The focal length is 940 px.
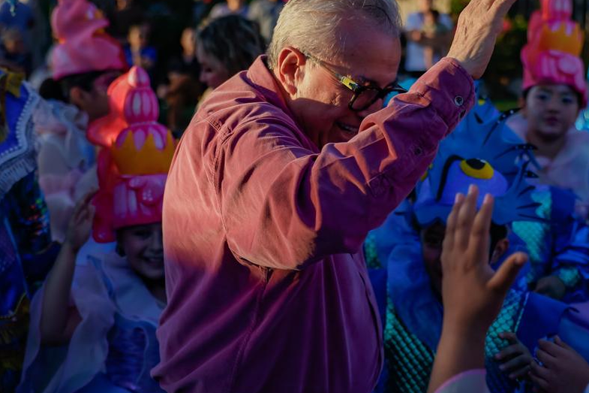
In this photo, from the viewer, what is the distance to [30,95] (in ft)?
11.4

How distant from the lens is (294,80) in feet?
6.72

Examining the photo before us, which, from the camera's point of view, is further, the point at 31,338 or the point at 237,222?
the point at 31,338

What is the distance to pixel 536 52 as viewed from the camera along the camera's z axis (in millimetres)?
5066

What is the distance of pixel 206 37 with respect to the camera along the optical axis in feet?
14.6

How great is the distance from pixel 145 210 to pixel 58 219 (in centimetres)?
106

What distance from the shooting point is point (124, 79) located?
407 cm

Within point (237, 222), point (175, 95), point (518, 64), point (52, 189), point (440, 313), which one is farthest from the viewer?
point (518, 64)

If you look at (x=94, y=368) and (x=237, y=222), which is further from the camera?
(x=94, y=368)

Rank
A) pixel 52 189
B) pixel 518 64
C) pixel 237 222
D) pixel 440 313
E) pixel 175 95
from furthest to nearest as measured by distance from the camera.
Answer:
pixel 518 64
pixel 175 95
pixel 52 189
pixel 440 313
pixel 237 222

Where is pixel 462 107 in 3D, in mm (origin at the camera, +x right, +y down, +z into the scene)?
(326, -173, 1806)

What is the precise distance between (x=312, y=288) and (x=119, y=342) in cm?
173

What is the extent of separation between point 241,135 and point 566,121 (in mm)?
3367

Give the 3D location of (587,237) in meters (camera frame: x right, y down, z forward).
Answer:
(1.28, 0.18, 4.05)

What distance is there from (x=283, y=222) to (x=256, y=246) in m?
0.12

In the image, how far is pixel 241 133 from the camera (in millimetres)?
1868

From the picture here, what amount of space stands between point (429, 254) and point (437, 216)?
14 cm

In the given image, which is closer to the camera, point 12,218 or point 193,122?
point 193,122

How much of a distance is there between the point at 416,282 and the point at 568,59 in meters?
2.30

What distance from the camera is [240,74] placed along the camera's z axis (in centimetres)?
217

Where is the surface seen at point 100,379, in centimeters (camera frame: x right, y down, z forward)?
(-72, 68, 359)

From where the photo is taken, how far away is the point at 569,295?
3.94 meters

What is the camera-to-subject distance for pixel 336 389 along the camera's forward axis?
2119 millimetres
